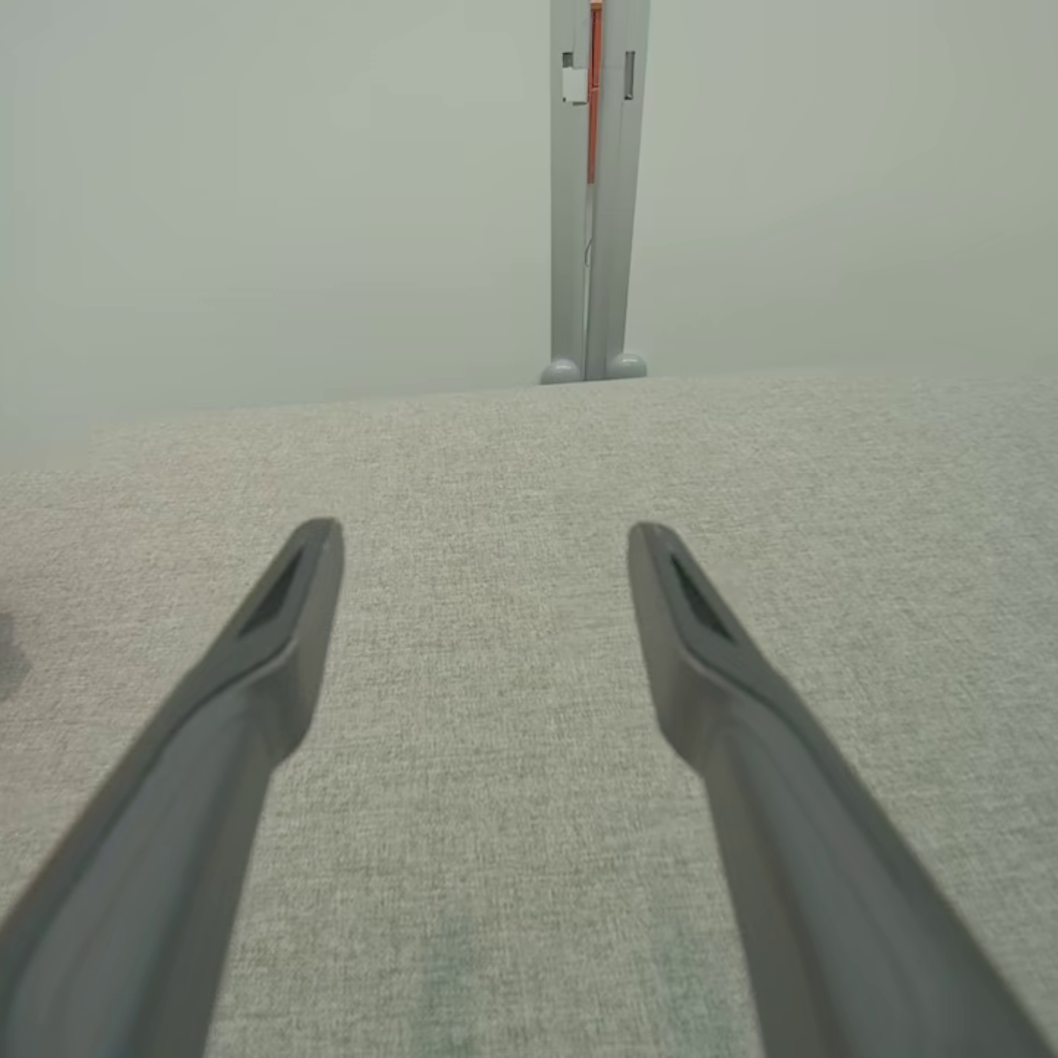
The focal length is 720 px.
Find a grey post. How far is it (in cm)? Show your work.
Position in the image: (609, 190)
Edges: (550, 192), (637, 192)
Span in the image = 637 - 550 = 87 px
True span ≈ 7.6 cm
Depth = focal length * true span / span in the image = 720 * 7.6 / 87 = 62.9 cm
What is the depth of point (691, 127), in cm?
59.6
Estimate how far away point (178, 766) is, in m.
0.065
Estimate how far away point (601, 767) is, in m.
0.182
